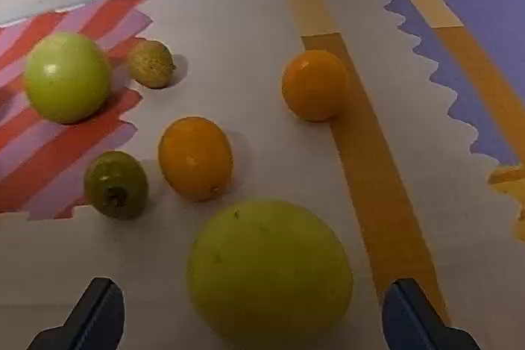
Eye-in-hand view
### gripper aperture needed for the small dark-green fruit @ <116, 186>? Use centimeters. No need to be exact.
3cm

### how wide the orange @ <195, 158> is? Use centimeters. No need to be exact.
3cm

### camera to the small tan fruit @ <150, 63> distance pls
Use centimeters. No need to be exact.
24cm

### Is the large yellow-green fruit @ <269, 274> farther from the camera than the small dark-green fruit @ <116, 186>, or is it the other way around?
The small dark-green fruit

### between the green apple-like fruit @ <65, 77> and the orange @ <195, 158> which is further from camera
The green apple-like fruit

